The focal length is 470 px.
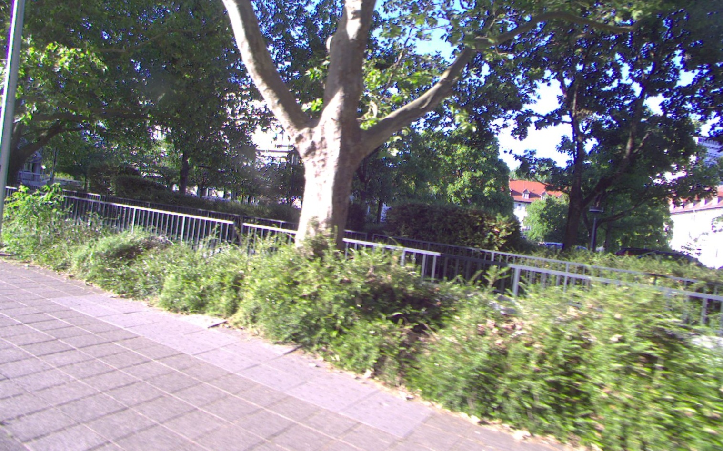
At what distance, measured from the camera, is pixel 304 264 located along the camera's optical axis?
5.17 m

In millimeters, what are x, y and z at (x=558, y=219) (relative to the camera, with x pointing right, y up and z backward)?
(26713, 802, -63743)

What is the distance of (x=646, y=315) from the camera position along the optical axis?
12.3ft

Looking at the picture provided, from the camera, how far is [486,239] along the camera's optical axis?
10842 millimetres

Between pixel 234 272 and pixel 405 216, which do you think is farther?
pixel 405 216

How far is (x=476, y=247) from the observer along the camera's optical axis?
41.4ft

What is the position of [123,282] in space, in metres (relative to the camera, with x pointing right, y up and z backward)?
(-3.07, -0.71, -6.06)

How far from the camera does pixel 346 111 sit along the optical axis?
541 cm

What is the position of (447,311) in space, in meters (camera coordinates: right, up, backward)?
(0.89, -0.85, -4.82)

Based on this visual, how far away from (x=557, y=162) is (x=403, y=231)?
56.4 ft

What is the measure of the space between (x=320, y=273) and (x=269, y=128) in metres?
9.81

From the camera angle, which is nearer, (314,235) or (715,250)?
(314,235)

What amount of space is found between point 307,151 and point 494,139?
11.9m

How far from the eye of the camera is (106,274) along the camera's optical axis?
6.19 m

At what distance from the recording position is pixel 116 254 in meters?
6.78

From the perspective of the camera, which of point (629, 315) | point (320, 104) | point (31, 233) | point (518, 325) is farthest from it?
point (31, 233)

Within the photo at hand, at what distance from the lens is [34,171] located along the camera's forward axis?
5604 cm

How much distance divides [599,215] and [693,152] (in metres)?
8.03

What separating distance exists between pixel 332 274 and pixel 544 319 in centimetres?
228

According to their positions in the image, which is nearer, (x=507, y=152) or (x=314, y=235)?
(x=314, y=235)

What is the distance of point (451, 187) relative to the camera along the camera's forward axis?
158 ft

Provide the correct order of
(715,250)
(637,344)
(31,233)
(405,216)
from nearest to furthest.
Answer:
(637,344) < (31,233) < (405,216) < (715,250)

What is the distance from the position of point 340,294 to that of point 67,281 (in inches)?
164
